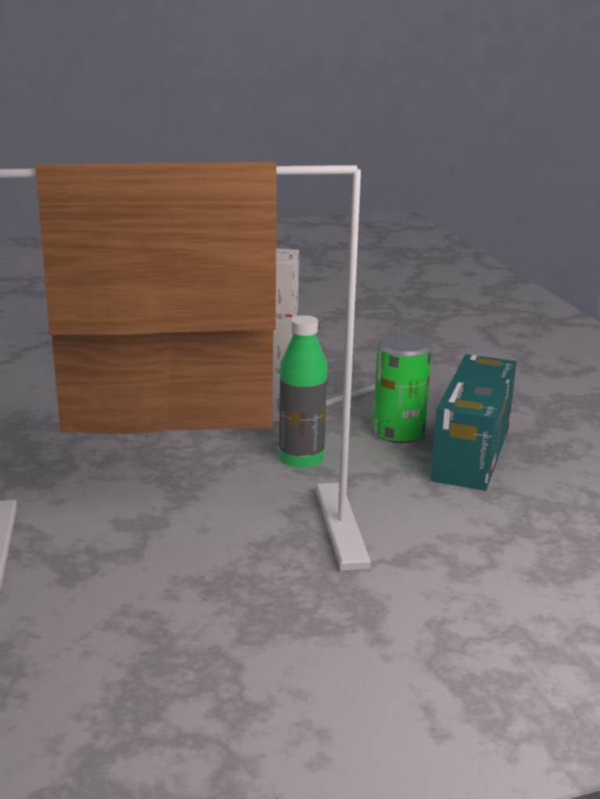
**What depth does the camera see the bottle at (302, 396) at?
1. 217.6 cm
2. 65.2 cm
3. 397.5 cm
4. 119.2 cm**
4. 119.2 cm

**distance camera the box at (473, 422)
1. 24.6 cm
2. 53.4 cm
3. 115.9 cm**
3. 115.9 cm

**Estimate how far the can at (401, 388) lies from the box at (473, 422) in the physical scene.
1. 12.7 cm
2. 6.3 cm
3. 3.1 cm**
1. 12.7 cm

**What's the depth to point (250, 71)?
1. 349.1 cm
2. 116.5 cm
3. 67.3 cm
4. 201.6 cm**
1. 349.1 cm

**Does the camera see point (63, 765) at a greater distance than point (321, 401)?
1. No
2. Yes**
1. No

**Estimate the real-world distance between the bottle at (302, 396) and point (63, 765).
1. 14.7 cm
2. 52.2 cm
3. 98.2 cm
4. 27.7 cm**
2. 52.2 cm

**distance from camera to the can at (401, 388)?
1. 68.5 cm
2. 231.0 cm
3. 37.3 cm
4. 125.8 cm**
4. 125.8 cm

